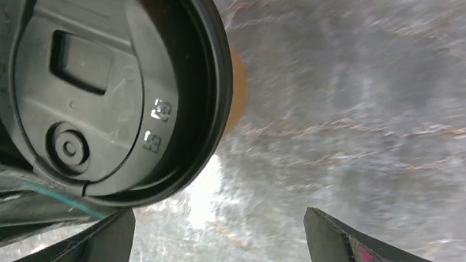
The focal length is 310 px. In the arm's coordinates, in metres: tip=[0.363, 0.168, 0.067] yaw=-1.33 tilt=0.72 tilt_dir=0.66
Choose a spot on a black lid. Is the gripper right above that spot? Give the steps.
Black lid: pixel (112, 77)
Where the gripper would land: (248, 188)
Gap right in the image: about -0.013 m
Gap up in the image: about 0.061 m
Image right, in the arm's axes = (cos(yaw), sin(yaw)) = (cos(-1.33), sin(-1.33)) = (0.238, -0.971)
Image up, in the arm's axes = (-sin(yaw), cos(yaw)) = (0.971, 0.238)
Move = gap right * image right + gap up * image up = -0.013 * (0.238, -0.971) + 0.061 * (0.971, 0.238) = (0.056, 0.027) m
Target = tip + move = (0.363, 0.168) + (0.056, 0.027) = (0.419, 0.195) m
Distance to move = sqrt(0.056^2 + 0.027^2) = 0.062 m
Lined up (within 0.02 m)? 0.062 >= 0.02, so no
